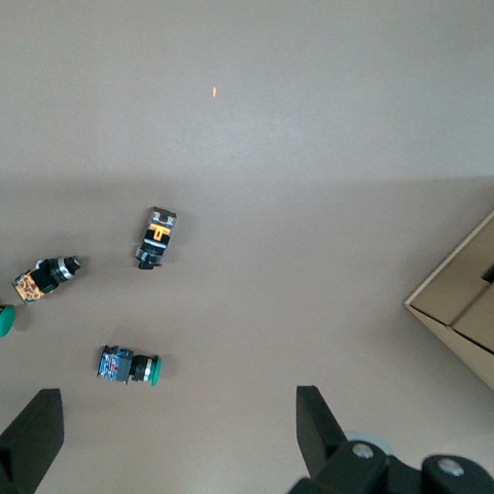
[request] how far the cardboard box near (x=492, y=298) from gripper fingers
(in cm) Just the number.
[reply] 44.5
